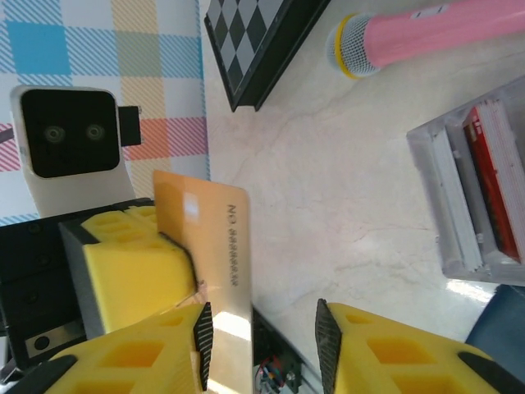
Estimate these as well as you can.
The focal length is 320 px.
Operator: Compared with the jaws, is the pink microphone near (x=426, y=28) on the left or the right?
Robot: Hmm, right.
Operator: Should the hand be moved left or right to match up with the thin orange credit card near (x=207, y=238)?
Robot: Left, that's it.
Operator: What's the depth of the thin orange credit card near (x=207, y=238) in this frame?
Robot: 10.2 cm.
Operator: How far does the pink microphone near (x=426, y=28) lie from the point of view of this shot?
Robot: Maybe 21.5 cm.
